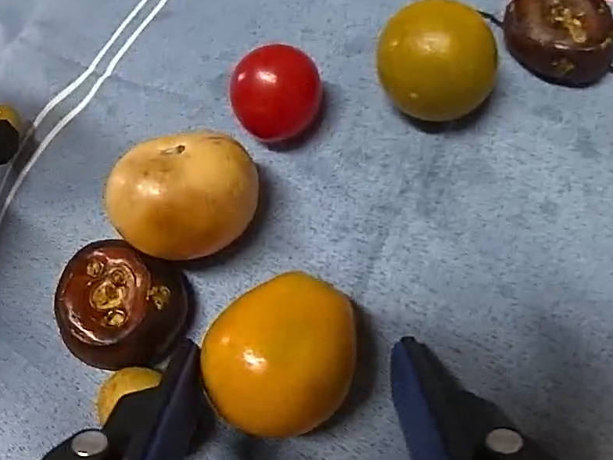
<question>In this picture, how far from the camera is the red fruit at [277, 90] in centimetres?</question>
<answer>15 cm.</answer>
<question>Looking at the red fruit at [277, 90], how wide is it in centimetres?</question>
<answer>3 cm.</answer>
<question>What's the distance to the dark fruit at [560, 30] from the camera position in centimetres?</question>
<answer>13 cm.</answer>
